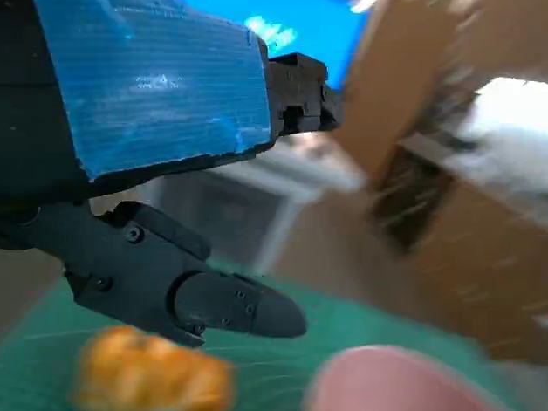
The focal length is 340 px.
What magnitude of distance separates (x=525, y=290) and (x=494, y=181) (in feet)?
2.489

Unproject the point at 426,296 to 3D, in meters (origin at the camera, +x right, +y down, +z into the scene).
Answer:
(0.930, 0.554, 2.071)

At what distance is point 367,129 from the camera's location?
3447mm

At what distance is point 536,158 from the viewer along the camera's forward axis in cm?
198.7

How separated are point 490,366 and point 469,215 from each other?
1.739 meters

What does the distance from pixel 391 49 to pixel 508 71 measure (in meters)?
1.200

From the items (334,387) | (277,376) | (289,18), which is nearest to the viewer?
(334,387)

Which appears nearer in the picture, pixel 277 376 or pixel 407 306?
pixel 277 376

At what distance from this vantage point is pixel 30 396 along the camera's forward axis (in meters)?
0.233

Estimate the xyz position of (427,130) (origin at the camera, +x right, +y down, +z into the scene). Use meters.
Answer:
(1.385, -0.678, 3.084)

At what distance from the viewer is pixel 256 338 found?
0.370m

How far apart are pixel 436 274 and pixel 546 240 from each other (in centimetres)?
64.9

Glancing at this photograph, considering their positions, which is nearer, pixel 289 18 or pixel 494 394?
pixel 494 394

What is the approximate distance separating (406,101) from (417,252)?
1.579 metres

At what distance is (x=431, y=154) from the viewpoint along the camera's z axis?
8.621 ft

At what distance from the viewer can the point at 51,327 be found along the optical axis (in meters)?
0.282

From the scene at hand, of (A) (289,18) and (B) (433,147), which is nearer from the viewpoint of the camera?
(A) (289,18)

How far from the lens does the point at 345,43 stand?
1.054 metres

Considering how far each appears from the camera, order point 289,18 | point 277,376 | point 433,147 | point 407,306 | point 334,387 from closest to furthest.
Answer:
point 334,387 < point 277,376 < point 289,18 < point 407,306 < point 433,147

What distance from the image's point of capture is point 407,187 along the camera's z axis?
2744mm

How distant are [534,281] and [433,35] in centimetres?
234.7

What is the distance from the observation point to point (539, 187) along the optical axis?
74.87 inches

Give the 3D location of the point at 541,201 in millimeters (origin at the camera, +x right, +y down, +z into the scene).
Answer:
(1399, -23, 1769)
